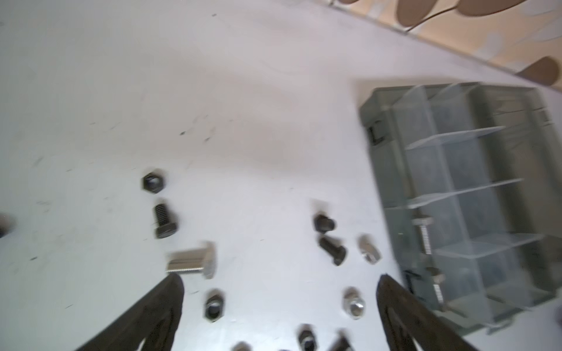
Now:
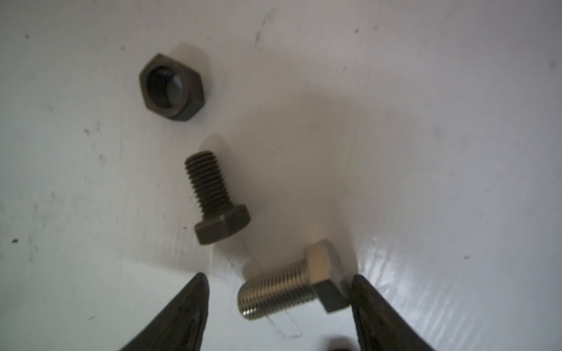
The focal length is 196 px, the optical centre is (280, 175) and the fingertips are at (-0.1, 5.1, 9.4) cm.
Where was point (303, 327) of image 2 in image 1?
[198, 287]
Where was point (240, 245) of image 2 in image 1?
[172, 242]
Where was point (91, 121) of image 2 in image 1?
[109, 194]
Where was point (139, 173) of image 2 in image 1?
[128, 215]
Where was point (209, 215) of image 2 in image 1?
[161, 224]
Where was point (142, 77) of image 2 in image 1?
[142, 179]
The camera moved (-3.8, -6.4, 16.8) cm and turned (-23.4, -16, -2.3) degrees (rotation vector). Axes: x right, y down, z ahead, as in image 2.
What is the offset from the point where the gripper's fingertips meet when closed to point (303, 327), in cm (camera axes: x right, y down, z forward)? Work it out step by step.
Match in image 1: (198, 287)
Lens distortion: small
Corrected for the turn = (198, 287) rotated by (23.4, 16, 2.3) degrees = (261, 191)
Parallax in y = 191 − 327 = -136 px
Pixels from centre = 191 − 175 = 16 px
Depth = (focal length × move down − pixels from centre × move ahead) / parallax = (196 × (-6.4) − 16 × 16.8) / (-136) = (-1254.4 − 268.8) / (-136) = -1523.2 / (-136) = 11.2 cm
Right of the camera ≈ 1.3 cm
Down from the camera ≈ 8.1 cm
Offset = (right, down, depth) − fingertips = (1.3, 8.1, 11.2) − (-0.1, 5.1, 9.4) = (1.4, 3.0, 1.8) cm
If I closed now, would that point be between the fingertips? no
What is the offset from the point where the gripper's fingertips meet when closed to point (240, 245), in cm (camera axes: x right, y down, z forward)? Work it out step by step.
Match in image 1: (172, 242)
Lens distortion: small
Corrected for the turn = (172, 242) rotated by (23.4, 16, 2.3) degrees = (238, 154)
Parallax in y = 154 − 245 = -91 px
Pixels from centre = 154 − 175 = -21 px
Depth = (focal length × move down − pixels from centre × move ahead) / parallax = (196 × (-6.4) − (-21) × 16.8) / (-91) = (-1254.4 − (-352.8)) / (-91) = -901.6 / (-91) = 9.9 cm
Right of the camera ≈ -2.0 cm
Down from the camera ≈ 3.3 cm
Offset = (right, down, depth) − fingertips = (-2.0, 3.3, 9.9) − (-0.1, 5.1, 9.4) = (-1.9, -1.8, 0.5) cm
If I closed now, would that point be between the fingertips? maybe
